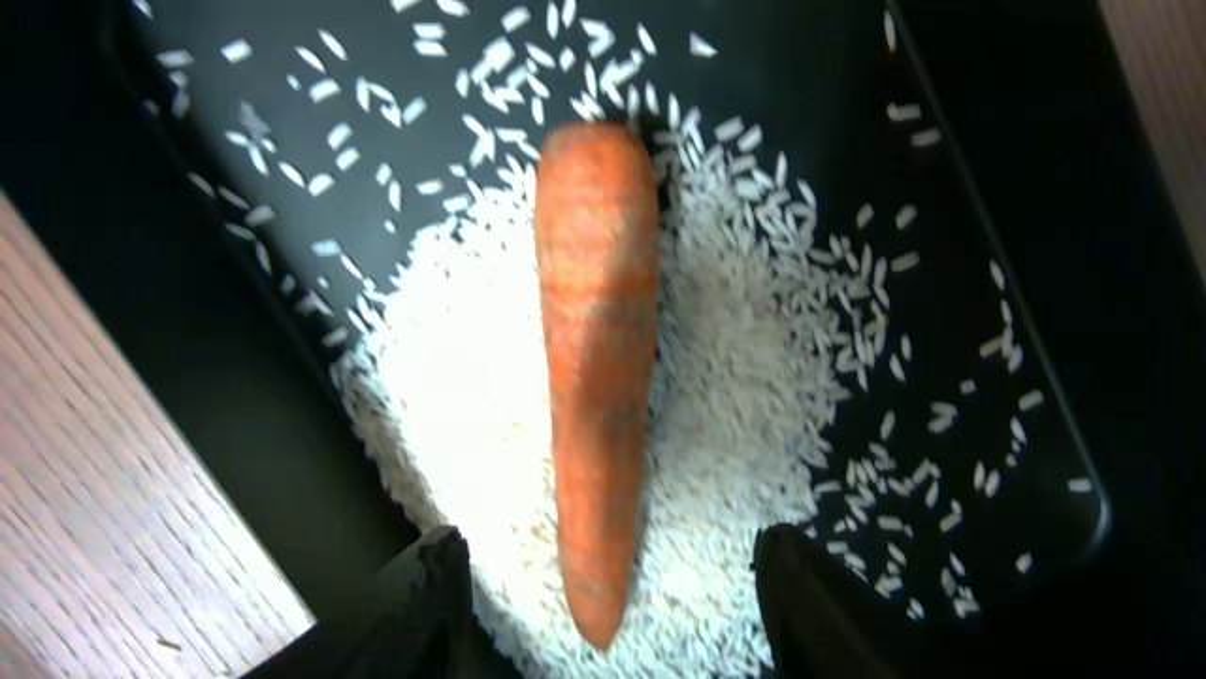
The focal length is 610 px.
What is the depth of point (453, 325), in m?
0.15
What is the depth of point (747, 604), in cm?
17.1
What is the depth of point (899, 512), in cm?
16.5
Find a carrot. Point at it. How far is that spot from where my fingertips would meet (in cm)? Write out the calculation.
Where the fingertips would meet: pixel (601, 556), depth ≈ 9.5 cm
Carrot: pixel (596, 189), depth ≈ 12.4 cm
Forward = object depth - fingertip depth = 12.4 - 9.5 = 2.9 cm
Right of the fingertips ≈ -0.1 cm
Down from the fingertips ≈ -6.4 cm
Distance = √(forward² + right² + down²) = √(2.9² + (-0.1)² + (-6.4)²) = 7.0 cm
